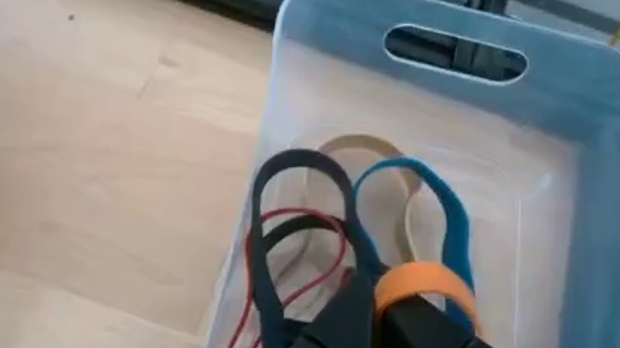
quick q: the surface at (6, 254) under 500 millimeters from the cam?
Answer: yep
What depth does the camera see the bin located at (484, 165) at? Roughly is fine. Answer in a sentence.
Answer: The bin located at (484, 165) appears at a camera distance of 10 inches.
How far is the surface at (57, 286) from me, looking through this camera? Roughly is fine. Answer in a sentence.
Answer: Looking through the camera, the surface at (57, 286) is about 8 inches away.
